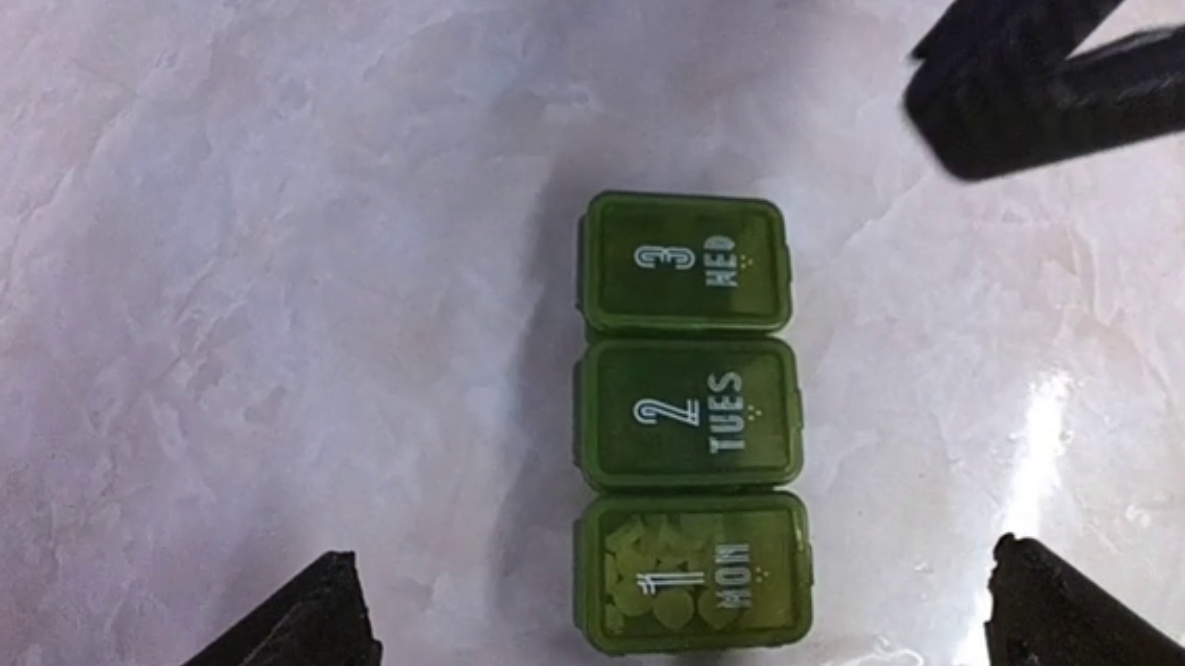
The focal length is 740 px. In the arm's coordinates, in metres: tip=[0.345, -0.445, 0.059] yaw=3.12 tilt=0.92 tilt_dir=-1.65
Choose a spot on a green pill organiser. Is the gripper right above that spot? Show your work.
Green pill organiser: pixel (693, 573)
Going straight down, the gripper lands at: (668, 592)
Offset right in the picture ≈ 0.004 m
Offset up in the picture ≈ 0.003 m
Picture right, in the arm's axes = (cos(yaw), sin(yaw)) = (cos(3.12), sin(3.12)) = (-1.000, 0.022)
Picture up, in the arm's axes = (-sin(yaw), cos(yaw)) = (-0.022, -1.000)
Move = offset right * picture right + offset up * picture up = 0.004 * (-1.000, 0.022) + 0.003 * (-0.022, -1.000) = (-0.004, -0.003) m
Goal = tip + move = (0.345, -0.445) + (-0.004, -0.003) = (0.341, -0.448) m
Distance to move = sqrt((-0.004)^2 + (-0.003)^2) = 0.005 m
Lined up (within 0.02 m)? 0.005 < 0.02, so yes
